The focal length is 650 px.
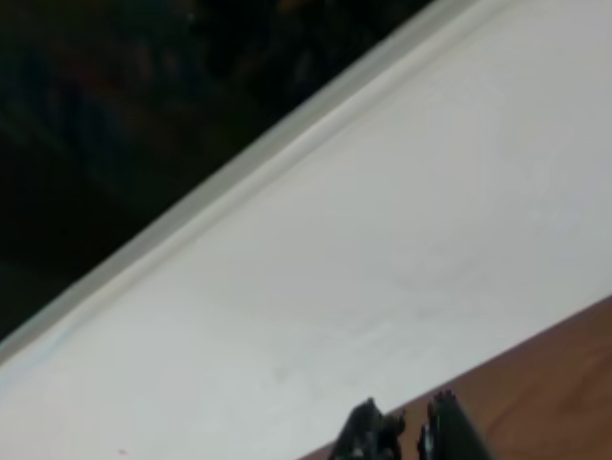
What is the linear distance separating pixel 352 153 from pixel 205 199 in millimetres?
165

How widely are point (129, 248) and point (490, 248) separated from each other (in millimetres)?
392

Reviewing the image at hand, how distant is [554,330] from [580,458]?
0.158 meters

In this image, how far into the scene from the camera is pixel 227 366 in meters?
0.785

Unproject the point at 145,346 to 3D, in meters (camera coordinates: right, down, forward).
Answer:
(-0.180, 0.132, 0.773)

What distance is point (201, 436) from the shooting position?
0.868 metres

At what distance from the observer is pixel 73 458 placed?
910 mm

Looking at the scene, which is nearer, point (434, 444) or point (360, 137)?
point (434, 444)

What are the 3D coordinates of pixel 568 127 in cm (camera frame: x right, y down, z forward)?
(23.9, -9.3, 56.6)

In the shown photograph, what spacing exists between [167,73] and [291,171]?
2.484 feet

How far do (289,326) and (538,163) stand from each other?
0.325 meters

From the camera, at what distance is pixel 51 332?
2.550ft

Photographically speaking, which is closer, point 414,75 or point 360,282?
point 414,75

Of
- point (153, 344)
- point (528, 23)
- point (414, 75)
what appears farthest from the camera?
point (153, 344)

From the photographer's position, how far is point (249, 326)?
743 mm

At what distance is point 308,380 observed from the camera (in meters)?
0.791

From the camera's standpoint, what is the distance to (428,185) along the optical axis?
2.011 feet

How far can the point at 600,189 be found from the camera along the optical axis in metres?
0.603

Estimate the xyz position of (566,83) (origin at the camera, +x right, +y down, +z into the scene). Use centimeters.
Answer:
(22.7, -12.8, 54.1)

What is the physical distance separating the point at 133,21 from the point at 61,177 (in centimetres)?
38.1

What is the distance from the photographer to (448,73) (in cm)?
54.5

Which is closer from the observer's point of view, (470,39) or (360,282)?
(470,39)

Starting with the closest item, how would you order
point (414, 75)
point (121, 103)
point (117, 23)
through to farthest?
1. point (414, 75)
2. point (117, 23)
3. point (121, 103)
